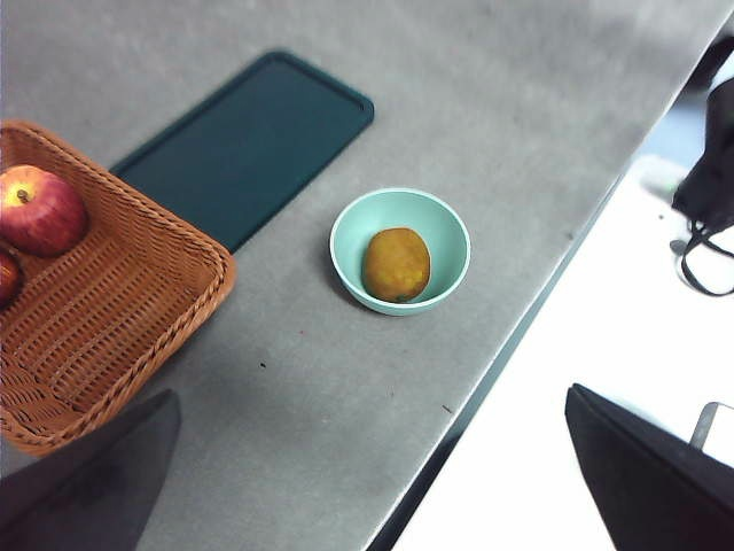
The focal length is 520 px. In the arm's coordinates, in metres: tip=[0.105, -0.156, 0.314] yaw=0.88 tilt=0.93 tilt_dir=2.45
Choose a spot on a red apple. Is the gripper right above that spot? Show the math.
Red apple: at (41, 209)
Where the gripper would land: (376, 543)
Offset right in the image: about -0.273 m
Offset up in the image: about 0.236 m
Image right, in the arm's axes = (cos(yaw), sin(yaw)) = (cos(0.88), sin(0.88)) = (0.637, 0.771)
Image up, in the arm's axes = (-sin(yaw), cos(yaw)) = (-0.771, 0.637)
Move = offset right * image right + offset up * image up = -0.273 * (0.637, 0.771) + 0.236 * (-0.771, 0.637) = (-0.356, -0.060) m
Target = tip + move = (0.105, -0.156) + (-0.356, -0.060) = (-0.251, -0.216) m
Distance to move = sqrt((-0.356)^2 + (-0.060)^2) = 0.361 m
Lined up (within 0.02 m)? 0.361 >= 0.02, so no
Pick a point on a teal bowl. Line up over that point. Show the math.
Teal bowl: at (393, 207)
Where the gripper would land: (376, 543)
Offset right in the image: about 0.017 m
Offset up in the image: about 0.273 m
Image right, in the arm's axes = (cos(yaw), sin(yaw)) = (cos(0.88), sin(0.88)) = (0.637, 0.771)
Image up, in the arm's axes = (-sin(yaw), cos(yaw)) = (-0.771, 0.637)
Move = offset right * image right + offset up * image up = 0.017 * (0.637, 0.771) + 0.273 * (-0.771, 0.637) = (-0.200, 0.187) m
Target = tip + move = (0.105, -0.156) + (-0.200, 0.187) = (-0.095, 0.031) m
Distance to move = sqrt((-0.200)^2 + 0.187^2) = 0.274 m
Lined up before moving (within 0.02 m)? 0.274 >= 0.02, so no
